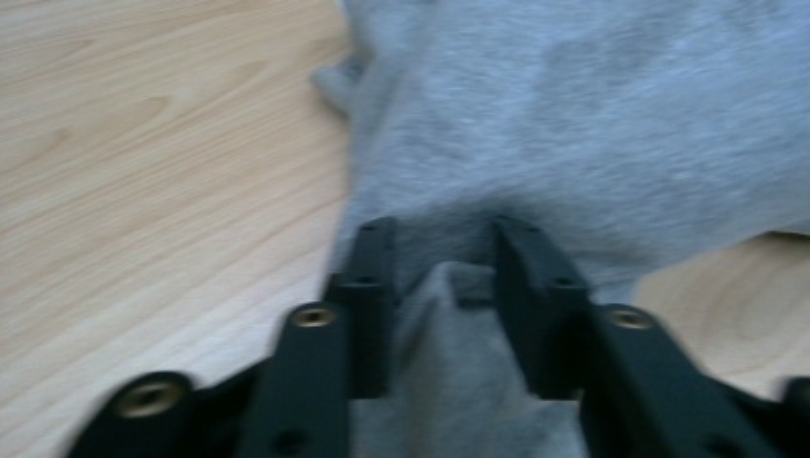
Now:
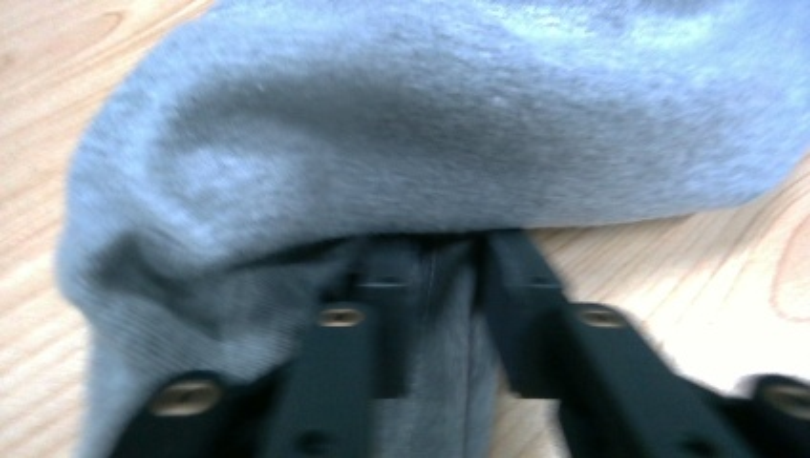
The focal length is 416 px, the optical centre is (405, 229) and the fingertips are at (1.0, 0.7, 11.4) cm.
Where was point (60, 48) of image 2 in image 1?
[112, 127]
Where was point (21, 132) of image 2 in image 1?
[77, 201]
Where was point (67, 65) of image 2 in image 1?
[117, 143]
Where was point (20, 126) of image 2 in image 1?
[75, 196]
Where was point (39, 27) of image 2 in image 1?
[90, 108]
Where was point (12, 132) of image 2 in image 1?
[68, 201]
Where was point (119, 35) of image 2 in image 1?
[164, 117]
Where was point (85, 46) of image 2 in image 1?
[134, 126]
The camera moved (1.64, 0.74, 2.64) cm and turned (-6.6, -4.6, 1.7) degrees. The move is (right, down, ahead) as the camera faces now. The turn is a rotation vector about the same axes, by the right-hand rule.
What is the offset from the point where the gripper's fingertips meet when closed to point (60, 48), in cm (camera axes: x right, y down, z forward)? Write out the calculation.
Same point in image 1: (112, 127)
Lens distortion: small
Corrected for the turn = (112, 127) rotated by (6.6, 4.6, -1.7) degrees = (147, 90)
Shift in x = 147 - 60 = 87 px
Pixels from centre = 147 - 405 = -258 px
Depth = (focal length * move right - pixels from centre * move ahead) / shift = (416 * 1.64 - (-258) * 2.64) / 87 = (682.24 - (-681.12)) / 87 = 1363.36 / 87 = 15.7 cm
Right of the camera: about -13.2 cm
Down from the camera: about -6.9 cm
Offset = (right, down, depth) - fingertips = (-13.2, -6.9, 15.7) - (1.0, 0.7, 11.4) = (-14.2, -7.6, 4.3) cm
Between the fingers? no
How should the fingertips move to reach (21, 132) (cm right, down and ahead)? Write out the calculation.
Same point in image 1: (77, 201)
Lens distortion: small
Corrected for the turn = (77, 201) rotated by (6.6, 4.6, -1.7) degrees = (123, 164)
Shift in x = 123 - 21 = 102 px
Pixels from centre = 123 - 405 = -282 px
Depth = (focal length * move right - pixels from centre * move ahead) / shift = (416 * 1.64 - (-282) * 2.64) / 102 = (682.24 - (-744.48)) / 102 = 1426.72 / 102 = 14.0 cm
Right of the camera = (x - centre x) * depth / focal length = (21 - 405) * 14.0 / 416 = -12.9 cm
Down from the camera = (y - centre y) * depth / focal length = (132 - 229) * 14.0 / 416 = -3.3 cm
Offset = (right, down, depth) - fingertips = (-12.9, -3.3, 14.0) - (1.0, 0.7, 11.4) = (-13.9, -4.0, 2.6) cm
Between the fingers? no
